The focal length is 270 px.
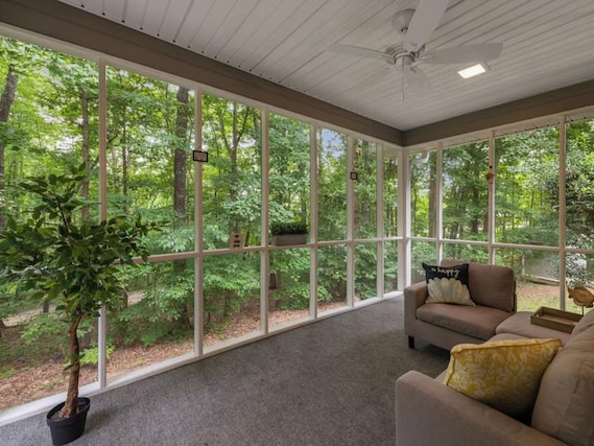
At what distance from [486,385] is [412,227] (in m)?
4.05

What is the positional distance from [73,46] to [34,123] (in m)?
0.72

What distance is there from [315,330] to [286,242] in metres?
1.14

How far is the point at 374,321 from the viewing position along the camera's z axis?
354cm

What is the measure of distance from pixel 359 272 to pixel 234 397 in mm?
2791

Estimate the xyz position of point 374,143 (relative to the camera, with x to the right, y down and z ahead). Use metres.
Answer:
(1.33, -1.34, 4.51)

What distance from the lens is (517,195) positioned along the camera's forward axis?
12.2ft

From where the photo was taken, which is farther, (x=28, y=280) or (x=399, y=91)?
(x=399, y=91)

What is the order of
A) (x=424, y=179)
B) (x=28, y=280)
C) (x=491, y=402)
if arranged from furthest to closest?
(x=424, y=179), (x=28, y=280), (x=491, y=402)

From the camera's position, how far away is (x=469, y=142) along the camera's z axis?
403cm

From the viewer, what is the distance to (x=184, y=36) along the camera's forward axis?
2393 mm

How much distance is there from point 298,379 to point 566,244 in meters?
3.55

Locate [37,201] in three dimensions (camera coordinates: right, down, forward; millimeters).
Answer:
(-2029, -170, 2196)

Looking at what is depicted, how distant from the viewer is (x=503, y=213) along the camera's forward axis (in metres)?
3.76

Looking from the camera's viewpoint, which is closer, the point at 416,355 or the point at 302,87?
the point at 416,355

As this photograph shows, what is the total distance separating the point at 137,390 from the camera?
2.25 metres

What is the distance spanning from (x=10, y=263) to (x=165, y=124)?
1888mm

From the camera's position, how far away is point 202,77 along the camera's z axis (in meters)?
2.69

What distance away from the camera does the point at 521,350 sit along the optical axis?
3.47 feet

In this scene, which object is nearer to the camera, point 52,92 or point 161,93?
point 52,92

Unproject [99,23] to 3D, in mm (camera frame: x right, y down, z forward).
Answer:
(-1557, -1581, 2201)

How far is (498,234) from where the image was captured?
148 inches

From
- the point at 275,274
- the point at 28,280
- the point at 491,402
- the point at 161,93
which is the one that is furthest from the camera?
the point at 275,274
